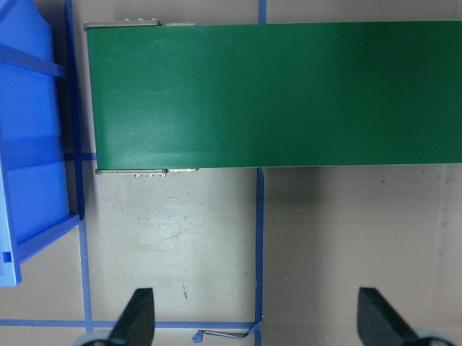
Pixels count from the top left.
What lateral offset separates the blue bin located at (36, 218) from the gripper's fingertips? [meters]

Left by 0.230 m

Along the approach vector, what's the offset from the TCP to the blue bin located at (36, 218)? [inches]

8.1 in

